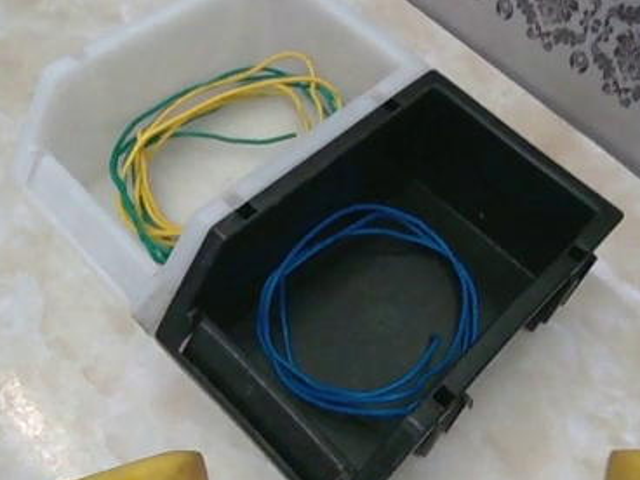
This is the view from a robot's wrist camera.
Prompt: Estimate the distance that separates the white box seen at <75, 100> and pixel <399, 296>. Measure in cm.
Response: Estimated: 18.8 cm.

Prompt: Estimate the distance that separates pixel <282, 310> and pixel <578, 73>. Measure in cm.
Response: Estimated: 23.1 cm.

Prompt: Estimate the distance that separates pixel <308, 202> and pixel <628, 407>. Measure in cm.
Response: Estimated: 19.1 cm.

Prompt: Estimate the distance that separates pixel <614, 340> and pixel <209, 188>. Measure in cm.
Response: Estimated: 23.7 cm.

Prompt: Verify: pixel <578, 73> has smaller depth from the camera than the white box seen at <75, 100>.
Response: nope

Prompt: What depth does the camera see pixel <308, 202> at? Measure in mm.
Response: 320 mm or so.

